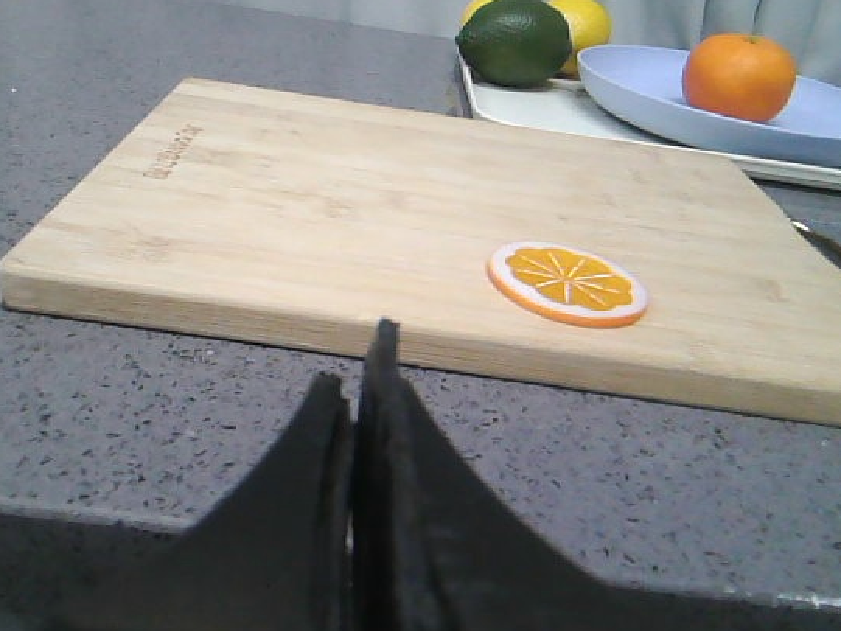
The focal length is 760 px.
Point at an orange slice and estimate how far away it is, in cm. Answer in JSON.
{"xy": [569, 285], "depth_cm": 28.0}
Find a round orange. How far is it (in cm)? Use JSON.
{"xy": [737, 75], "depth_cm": 53.6}
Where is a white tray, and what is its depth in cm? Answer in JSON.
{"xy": [558, 106], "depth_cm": 57.3}
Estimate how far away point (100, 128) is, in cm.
41.4
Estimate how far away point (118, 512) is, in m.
0.186
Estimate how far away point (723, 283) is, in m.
0.308
